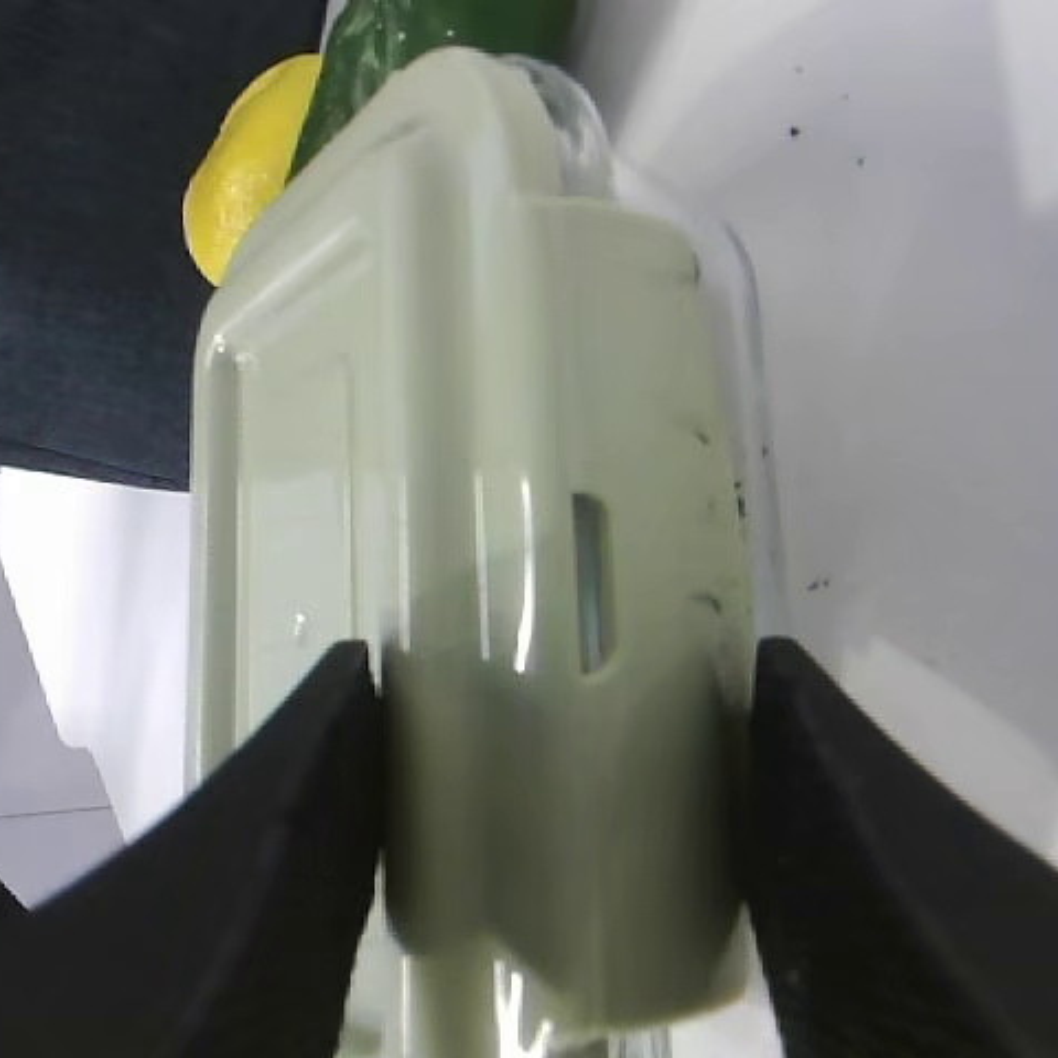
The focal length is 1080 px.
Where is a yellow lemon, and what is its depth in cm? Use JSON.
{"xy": [241, 175], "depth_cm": 24.3}
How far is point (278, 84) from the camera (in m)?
0.244
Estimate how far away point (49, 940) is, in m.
0.068
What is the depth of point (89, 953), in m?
0.066
